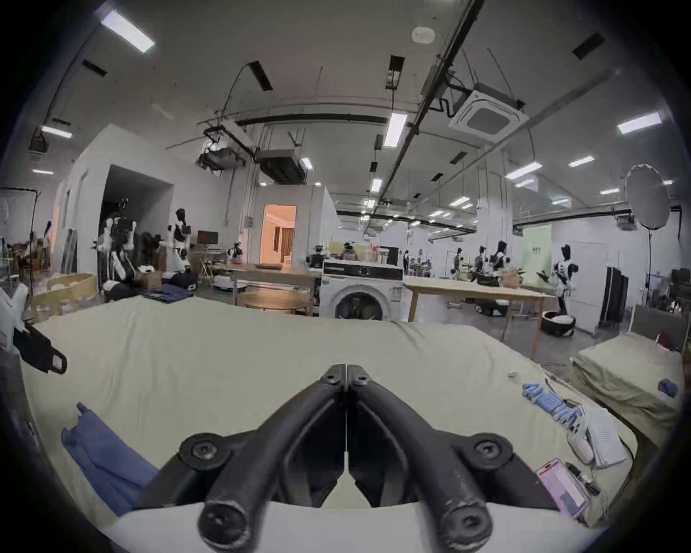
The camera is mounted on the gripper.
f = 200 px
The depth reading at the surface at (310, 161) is 8.16 m.
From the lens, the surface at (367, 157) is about 7.60 m away.
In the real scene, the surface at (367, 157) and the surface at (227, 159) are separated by 5.48 m, point to point.
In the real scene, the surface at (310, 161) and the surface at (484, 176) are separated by 7.07 m, point to point.
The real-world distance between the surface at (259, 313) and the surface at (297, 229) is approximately 5.71 m.
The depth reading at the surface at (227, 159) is 4.56 m.
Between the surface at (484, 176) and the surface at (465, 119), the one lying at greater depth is the surface at (484, 176).
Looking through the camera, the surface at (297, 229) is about 6.32 m away.
